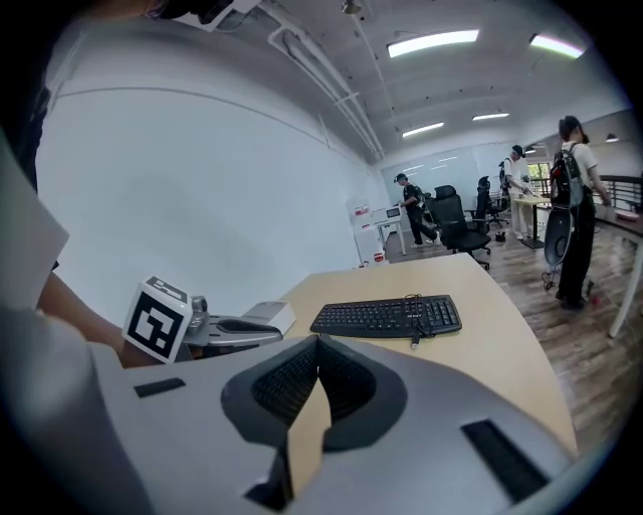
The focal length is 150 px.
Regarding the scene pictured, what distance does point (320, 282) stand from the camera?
2.945 feet

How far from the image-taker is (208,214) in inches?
23.00

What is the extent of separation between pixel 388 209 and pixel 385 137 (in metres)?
2.98

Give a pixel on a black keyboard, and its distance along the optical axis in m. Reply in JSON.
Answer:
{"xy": [387, 316], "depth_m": 0.404}

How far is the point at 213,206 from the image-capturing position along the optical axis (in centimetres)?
60.6

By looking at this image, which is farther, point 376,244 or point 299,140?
point 376,244

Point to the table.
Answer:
(507, 347)

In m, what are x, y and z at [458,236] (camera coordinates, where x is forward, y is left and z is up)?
(1.520, -1.731, 0.288)

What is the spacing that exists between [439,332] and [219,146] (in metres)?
1.21

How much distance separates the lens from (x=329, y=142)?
1.85m

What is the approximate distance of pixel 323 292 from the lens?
75.3 centimetres

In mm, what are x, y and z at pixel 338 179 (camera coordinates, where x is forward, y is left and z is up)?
(1887, -224, 1073)

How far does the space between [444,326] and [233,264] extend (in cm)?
81.9

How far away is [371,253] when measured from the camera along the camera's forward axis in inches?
77.52

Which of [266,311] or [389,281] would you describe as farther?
[389,281]

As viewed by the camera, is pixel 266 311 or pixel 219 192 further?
pixel 219 192

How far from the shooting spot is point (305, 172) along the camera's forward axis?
128.5 cm

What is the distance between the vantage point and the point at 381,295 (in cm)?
55.5

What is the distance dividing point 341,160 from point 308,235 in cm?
174.4
